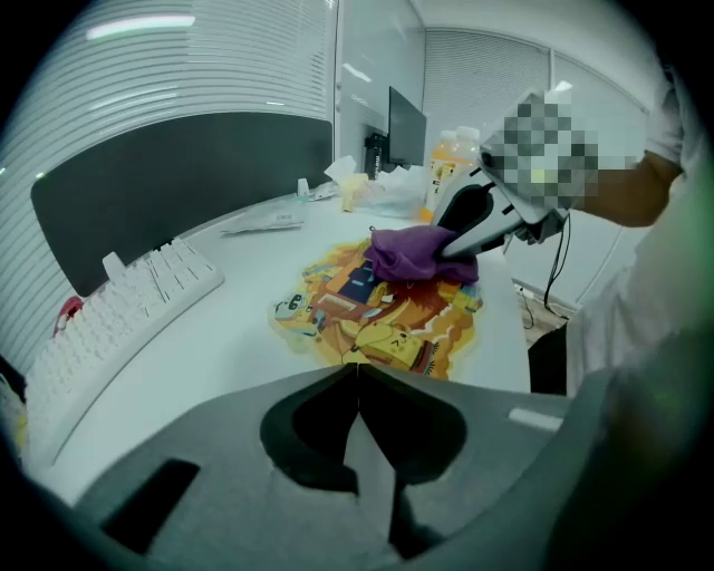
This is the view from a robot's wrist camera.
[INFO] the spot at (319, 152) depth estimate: 50.0 cm
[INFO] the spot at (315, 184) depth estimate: 54.9 cm
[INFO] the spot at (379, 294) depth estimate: 17.1 cm
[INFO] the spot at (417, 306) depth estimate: 16.0 cm
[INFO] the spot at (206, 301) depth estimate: 15.1 cm
